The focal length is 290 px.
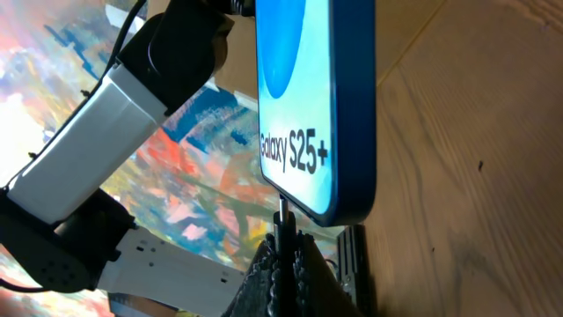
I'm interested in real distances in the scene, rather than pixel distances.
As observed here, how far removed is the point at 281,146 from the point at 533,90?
380mm

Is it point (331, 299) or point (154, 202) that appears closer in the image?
point (331, 299)

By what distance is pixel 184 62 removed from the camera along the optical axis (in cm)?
21.2

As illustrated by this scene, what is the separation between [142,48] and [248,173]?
0.829 metres

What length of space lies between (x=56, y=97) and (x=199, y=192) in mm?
560

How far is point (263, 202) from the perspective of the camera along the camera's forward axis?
112.2 cm

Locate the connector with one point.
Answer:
(281, 214)

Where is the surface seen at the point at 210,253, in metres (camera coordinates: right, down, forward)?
(-0.335, 0.472, 1.401)

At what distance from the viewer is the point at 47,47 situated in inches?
31.24

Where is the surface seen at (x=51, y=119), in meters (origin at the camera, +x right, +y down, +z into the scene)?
(-0.763, -0.126, 0.948)

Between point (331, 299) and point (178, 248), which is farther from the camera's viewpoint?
point (178, 248)

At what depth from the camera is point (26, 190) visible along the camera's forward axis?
10.28 inches

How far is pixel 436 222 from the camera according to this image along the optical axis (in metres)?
0.377

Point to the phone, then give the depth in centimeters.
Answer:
(317,105), 5.9 centimeters

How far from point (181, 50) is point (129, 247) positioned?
23.4cm

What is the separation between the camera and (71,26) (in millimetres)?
750

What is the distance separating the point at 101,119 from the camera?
0.759 ft

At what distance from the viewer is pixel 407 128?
0.535 meters

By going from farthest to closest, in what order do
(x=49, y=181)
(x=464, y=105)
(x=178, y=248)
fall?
(x=464, y=105), (x=178, y=248), (x=49, y=181)
